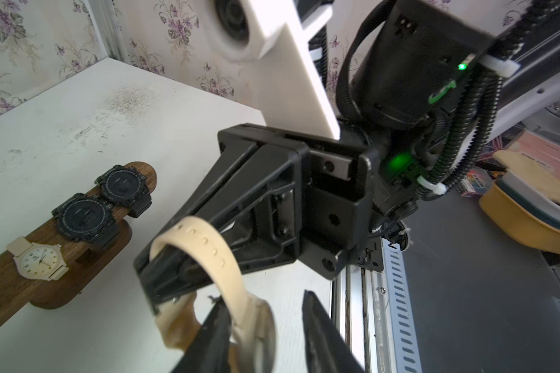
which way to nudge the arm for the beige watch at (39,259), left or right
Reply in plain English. In this image, the beige watch at (39,259) sits on the gripper's left.
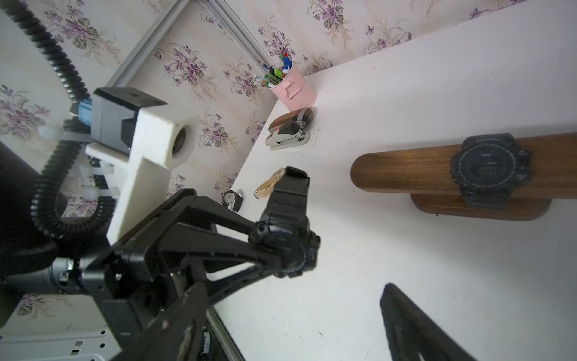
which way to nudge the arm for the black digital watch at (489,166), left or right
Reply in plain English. In this image, the black digital watch at (489,166) sits on the gripper's right.
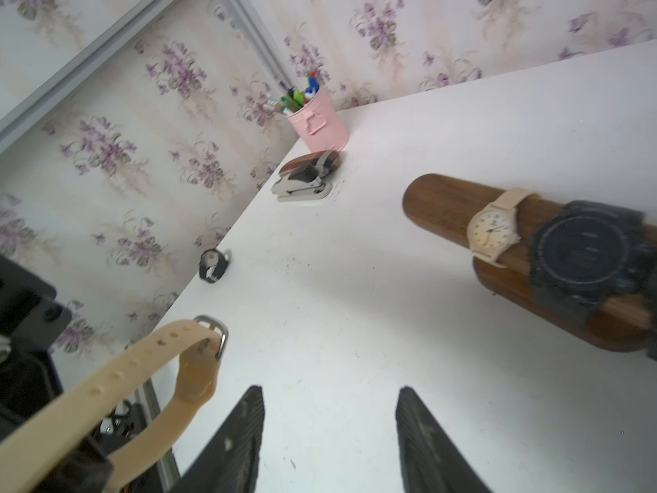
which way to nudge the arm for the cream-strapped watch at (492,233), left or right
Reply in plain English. In this image, the cream-strapped watch at (492,233) sits on the gripper's right.
